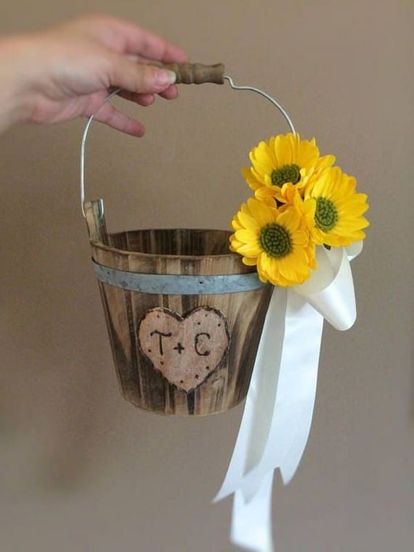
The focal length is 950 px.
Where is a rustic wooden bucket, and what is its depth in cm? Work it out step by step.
Pixel: (177, 304)
Opposite edges: (114, 92), (199, 415)
Size in pixels = sqrt((199 - 114)^2 + (415 - 92)^2) = 334 px
True size ≈ 24.8 cm
Distance = focal length * true size / size in pixels = 950 * 24.8 / 334 = 70.5 cm
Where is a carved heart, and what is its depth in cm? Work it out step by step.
Pixel: (184, 343)
Opposite edges: (138, 338), (227, 349)
Size in pixels = sqrt((227 - 138)^2 + (349 - 338)^2) = 90 px
True size ≈ 6.6 cm
Distance = focal length * true size / size in pixels = 950 * 6.6 / 90 = 69.7 cm
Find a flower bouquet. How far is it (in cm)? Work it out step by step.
Pixel: (295, 209)
Opposite edges: (273, 283), (314, 141)
Size in pixels = sqrt((314 - 273)^2 + (283 - 141)^2) = 148 px
True size ≈ 10.8 cm
Distance = focal length * true size / size in pixels = 950 * 10.8 / 148 = 69.3 cm
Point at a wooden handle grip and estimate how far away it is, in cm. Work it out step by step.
Pixel: (196, 73)
Opposite edges: (159, 65), (223, 75)
Size in pixels = sqrt((223 - 159)^2 + (75 - 65)^2) = 65 px
True size ≈ 5.0 cm
Distance = focal length * true size / size in pixels = 950 * 5.0 / 65 = 73.1 cm
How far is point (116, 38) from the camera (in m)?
0.768
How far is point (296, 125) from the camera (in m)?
0.884
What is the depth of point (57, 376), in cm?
94.1
